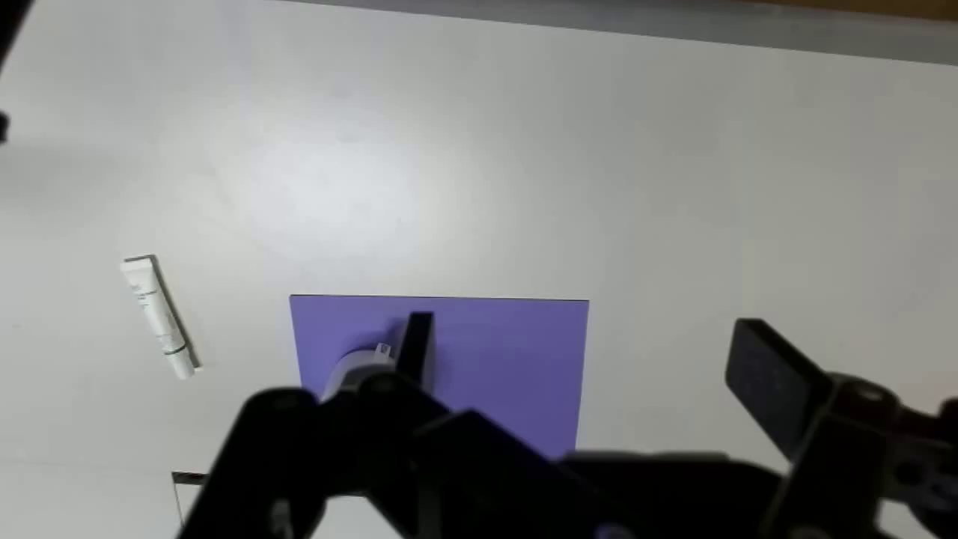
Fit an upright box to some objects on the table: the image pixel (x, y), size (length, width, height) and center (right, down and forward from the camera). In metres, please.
white tube: [141, 274], [0.140, 0.031, 0.021], [-0.342, 0.054, 0.597] m

